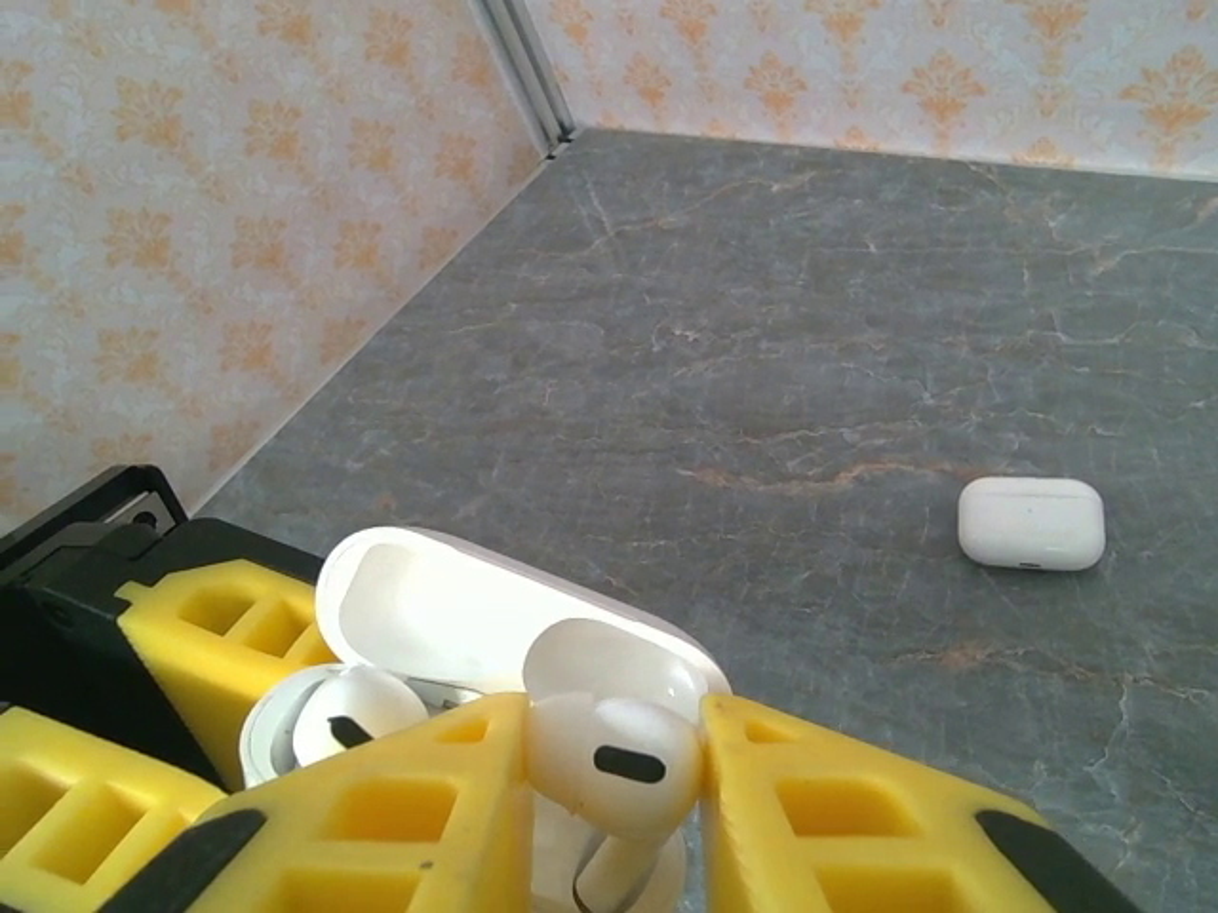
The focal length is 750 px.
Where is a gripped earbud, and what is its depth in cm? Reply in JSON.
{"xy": [606, 767], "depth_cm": 8.2}
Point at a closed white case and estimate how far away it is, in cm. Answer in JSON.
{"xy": [1028, 524], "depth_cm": 33.4}
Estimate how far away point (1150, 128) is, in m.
0.465
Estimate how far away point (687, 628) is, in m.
0.385
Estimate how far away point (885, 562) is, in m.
0.369
